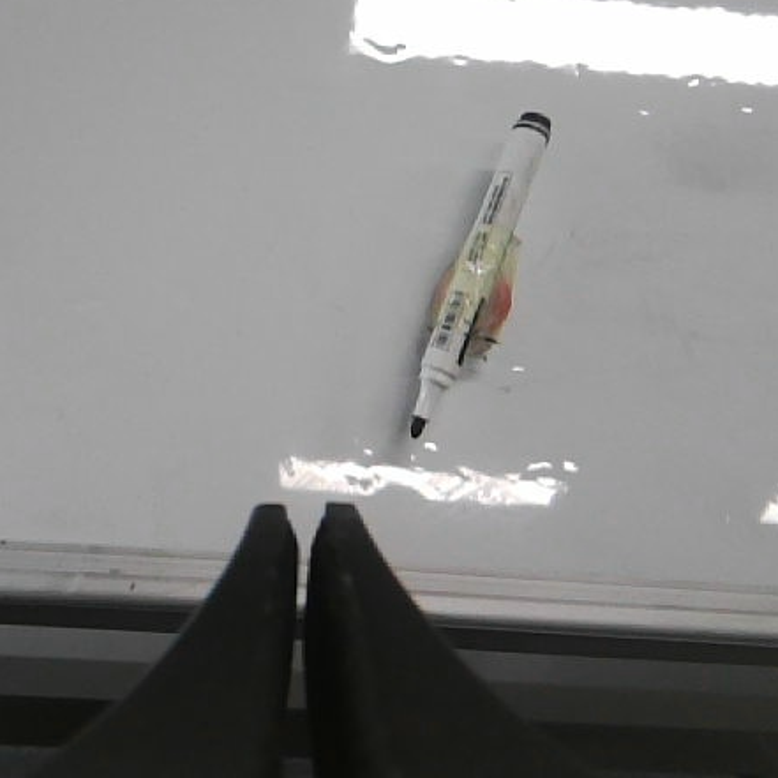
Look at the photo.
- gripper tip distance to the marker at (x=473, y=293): 225 mm
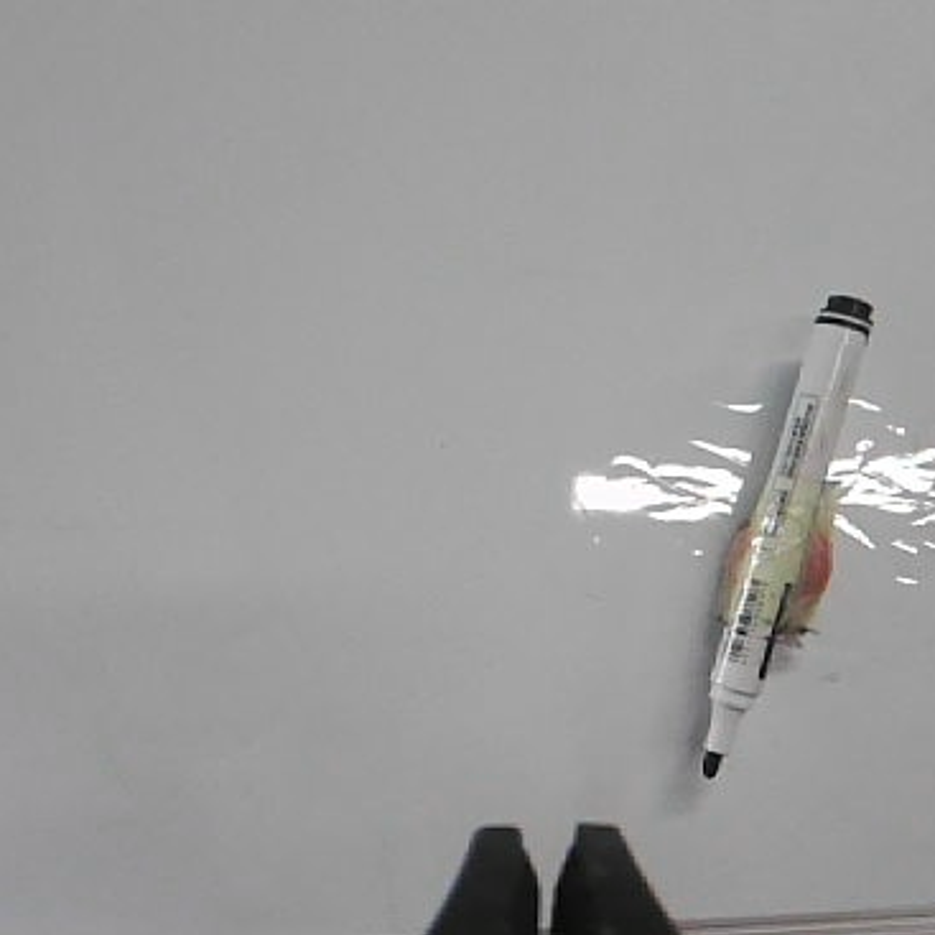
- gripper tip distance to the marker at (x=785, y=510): 239 mm
